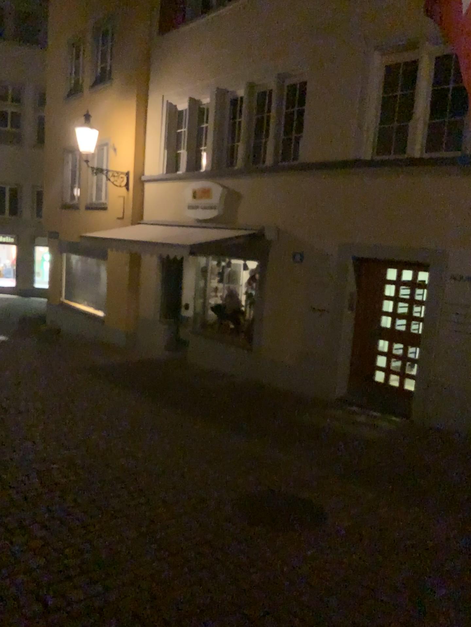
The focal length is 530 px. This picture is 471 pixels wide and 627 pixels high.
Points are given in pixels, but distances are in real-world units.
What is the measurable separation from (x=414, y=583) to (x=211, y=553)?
1223 millimetres

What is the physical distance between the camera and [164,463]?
187 inches

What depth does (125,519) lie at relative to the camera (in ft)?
11.8

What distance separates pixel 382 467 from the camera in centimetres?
500

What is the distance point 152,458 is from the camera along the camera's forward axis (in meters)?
4.85

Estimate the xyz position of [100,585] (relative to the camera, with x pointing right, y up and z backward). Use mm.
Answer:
(-719, -1497, -2826)

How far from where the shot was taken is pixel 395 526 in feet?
12.6

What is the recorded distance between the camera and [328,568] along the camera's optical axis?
126 inches

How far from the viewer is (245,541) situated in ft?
11.3

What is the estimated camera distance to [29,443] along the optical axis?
4988 millimetres

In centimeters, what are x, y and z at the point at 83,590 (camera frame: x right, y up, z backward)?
(-80, -150, -278)

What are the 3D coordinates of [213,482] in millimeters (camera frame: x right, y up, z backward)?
(-176, -1468, -4391)

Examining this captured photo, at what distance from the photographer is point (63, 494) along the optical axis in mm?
3922

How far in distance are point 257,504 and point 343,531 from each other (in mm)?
678
